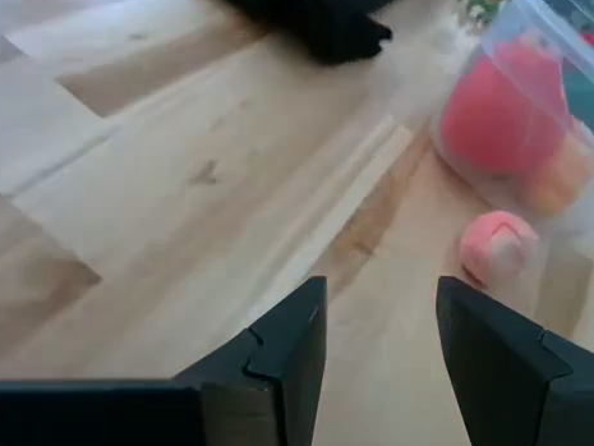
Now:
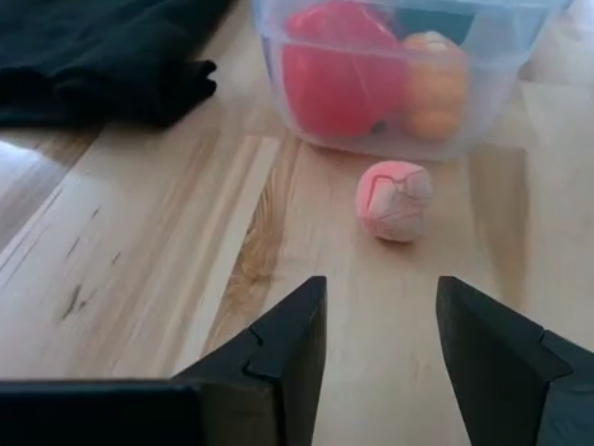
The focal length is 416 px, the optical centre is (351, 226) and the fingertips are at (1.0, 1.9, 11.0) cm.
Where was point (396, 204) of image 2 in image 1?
[507, 254]
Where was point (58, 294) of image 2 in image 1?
[194, 159]
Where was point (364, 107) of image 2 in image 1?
[512, 155]
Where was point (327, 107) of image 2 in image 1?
[480, 136]
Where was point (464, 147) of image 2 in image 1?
[555, 232]
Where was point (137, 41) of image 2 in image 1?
out of view
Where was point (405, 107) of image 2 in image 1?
[538, 175]
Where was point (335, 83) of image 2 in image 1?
[502, 119]
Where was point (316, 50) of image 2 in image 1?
[508, 82]
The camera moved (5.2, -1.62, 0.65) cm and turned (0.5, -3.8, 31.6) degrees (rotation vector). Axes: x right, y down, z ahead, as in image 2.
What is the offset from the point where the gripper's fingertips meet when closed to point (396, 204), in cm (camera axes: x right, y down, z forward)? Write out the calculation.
Same point in image 1: (507, 254)
Lens distortion: small
With the camera's turn undone = (507, 254) rotated by (-0.5, 3.8, -31.6) degrees = (530, 162)
Disparity in x = 530 - 396 = 134 px
Pixels from centre = 530 - 351 = 179 px
Depth = (focal length * move right - pixels from centre * move ahead) / disparity = (416 * 5.2 - 179 * 0.65) / 134 = (2163.2 - 116.35) / 134 = 2046.85 / 134 = 15.3 cm
Right of the camera = (x - centre x) * depth / focal length = (396 - 351) * 15.3 / 416 = 1.7 cm
Down from the camera = (y - centre y) * depth / focal length = (204 - 226) * 15.3 / 416 = -0.8 cm
Offset = (right, down, depth) - fingertips = (1.7, -0.8, 15.3) - (1.0, 1.9, 11.0) = (0.7, -2.7, 4.3) cm
Between the fingers? no
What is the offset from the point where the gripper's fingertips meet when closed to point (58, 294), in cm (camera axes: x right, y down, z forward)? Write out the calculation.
Same point in image 1: (194, 159)
Lens distortion: small
With the camera's turn undone = (194, 159) rotated by (-0.5, 3.8, -31.6) degrees = (213, 247)
Disparity in x = 213 - 58 = 155 px
Pixels from centre = 213 - 351 = -138 px
Depth = (focal length * move right - pixels from centre * move ahead) / disparity = (416 * 5.2 - (-138) * 0.65) / 155 = (2163.2 - (-89.7)) / 155 = 2252.9 / 155 = 14.5 cm
Right of the camera: about -10.4 cm
Down from the camera: about 2.4 cm
Offset = (right, down, depth) - fingertips = (-10.4, 2.4, 14.5) - (1.0, 1.9, 11.0) = (-11.4, 0.5, 3.5) cm
Between the fingers? no
